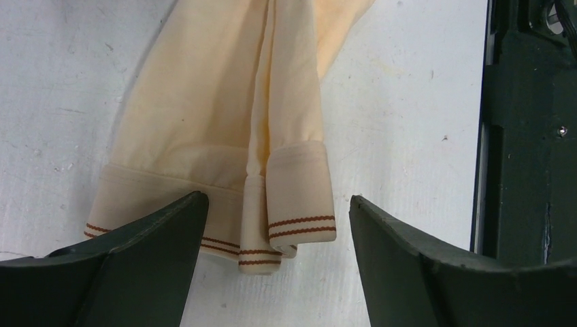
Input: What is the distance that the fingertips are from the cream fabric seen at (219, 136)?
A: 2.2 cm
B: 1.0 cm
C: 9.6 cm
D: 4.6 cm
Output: D
